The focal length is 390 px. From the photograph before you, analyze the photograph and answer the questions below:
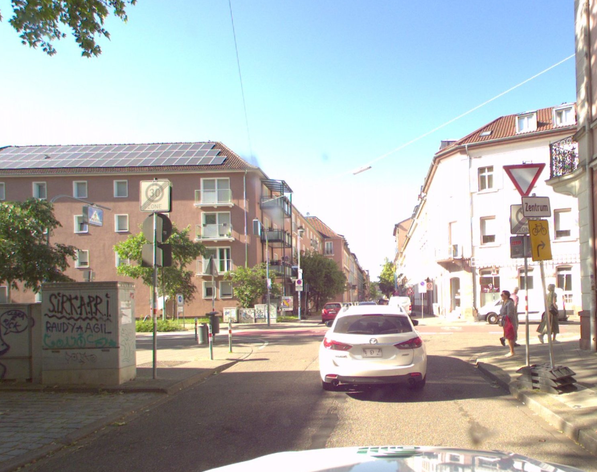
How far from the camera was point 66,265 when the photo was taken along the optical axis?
15650 mm

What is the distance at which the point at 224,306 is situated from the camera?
3323 centimetres

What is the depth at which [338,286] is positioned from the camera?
4226cm

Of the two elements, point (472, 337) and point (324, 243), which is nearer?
point (472, 337)

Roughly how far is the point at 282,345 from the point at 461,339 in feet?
20.8

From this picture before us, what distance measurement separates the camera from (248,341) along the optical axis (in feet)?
48.5

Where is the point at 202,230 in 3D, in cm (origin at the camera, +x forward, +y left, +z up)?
(3467, 735, 18)

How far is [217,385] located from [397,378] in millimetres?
3710

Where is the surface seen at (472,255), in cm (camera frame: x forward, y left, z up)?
(2560, -1224, -124)

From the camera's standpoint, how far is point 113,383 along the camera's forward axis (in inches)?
304

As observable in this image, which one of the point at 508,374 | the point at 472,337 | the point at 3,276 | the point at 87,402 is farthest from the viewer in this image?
the point at 3,276

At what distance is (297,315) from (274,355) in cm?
2648

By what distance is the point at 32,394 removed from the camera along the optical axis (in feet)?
24.7

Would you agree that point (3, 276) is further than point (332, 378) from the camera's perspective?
Yes

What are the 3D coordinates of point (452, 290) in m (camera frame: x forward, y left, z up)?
(27.13, -11.47, -3.82)

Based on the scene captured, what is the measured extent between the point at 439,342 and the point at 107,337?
935 centimetres

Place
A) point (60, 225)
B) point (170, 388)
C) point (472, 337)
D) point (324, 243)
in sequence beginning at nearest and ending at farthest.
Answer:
point (170, 388) → point (472, 337) → point (60, 225) → point (324, 243)

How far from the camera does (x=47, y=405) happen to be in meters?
6.81

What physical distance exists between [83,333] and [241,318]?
21410 mm

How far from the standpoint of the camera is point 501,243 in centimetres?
2462

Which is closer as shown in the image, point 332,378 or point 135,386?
point 332,378

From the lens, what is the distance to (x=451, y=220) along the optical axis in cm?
2744

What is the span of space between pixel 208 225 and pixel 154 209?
26.6m
